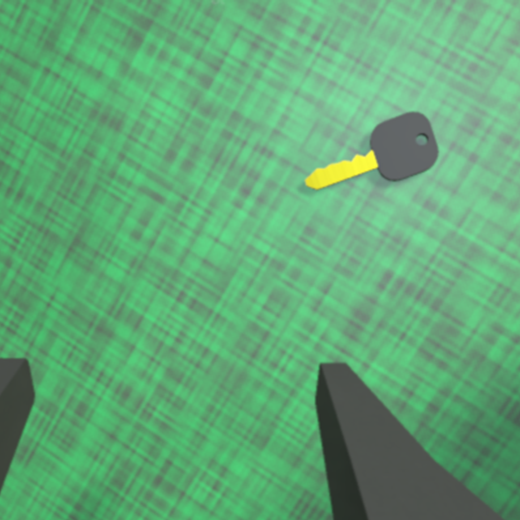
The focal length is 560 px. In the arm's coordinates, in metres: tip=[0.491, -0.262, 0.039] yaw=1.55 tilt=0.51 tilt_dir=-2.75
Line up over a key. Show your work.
Key: pixel (387, 153)
Where the gripper would land: (249, 334)
Gap right in the picture ≈ 0.047 m
Gap up in the picture ≈ 0.064 m
Picture right, in the arm's axes = (cos(yaw), sin(yaw)) = (cos(1.55), sin(1.55)) = (0.021, 1.000)
Picture up, in the arm's axes = (-sin(yaw), cos(yaw)) = (-1.000, 0.021)
Move = gap right · picture right + gap up · picture up = 0.047 · (0.021, 1.000) + 0.064 · (-1.000, 0.021) = (-0.063, 0.048) m
New position = tip + move = (0.491, -0.262) + (-0.063, 0.048) = (0.428, -0.214) m
Distance to move = √((-0.063)² + 0.048²) = 0.079 m
Lined up before moving (within 0.02 m)? 0.079 ≥ 0.02, so no
